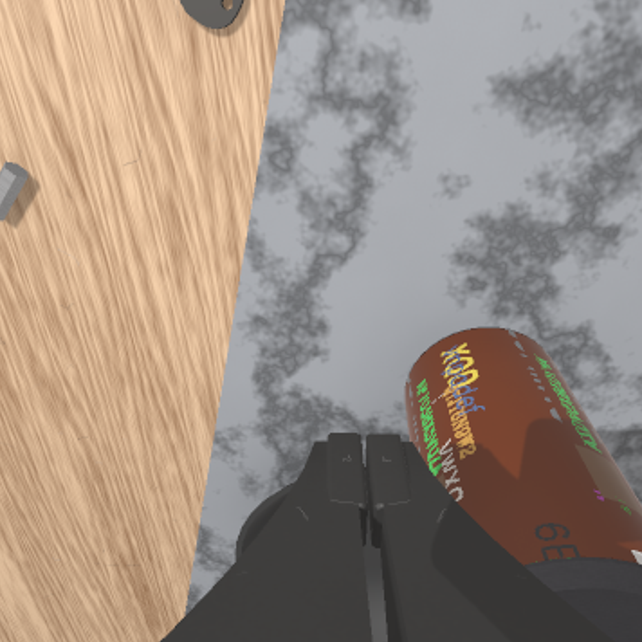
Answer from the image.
The horizontal and vertical correction to target pixel column 112, row 233 is 9 centimetres left and 0 centimetres up.
Relative to my fingers, the can is on my right.
Pixel column 626, row 31 is located 17 centimetres from the end effector's fingertips.
To be level with the can, the gripper must still advance 3 centimetres.
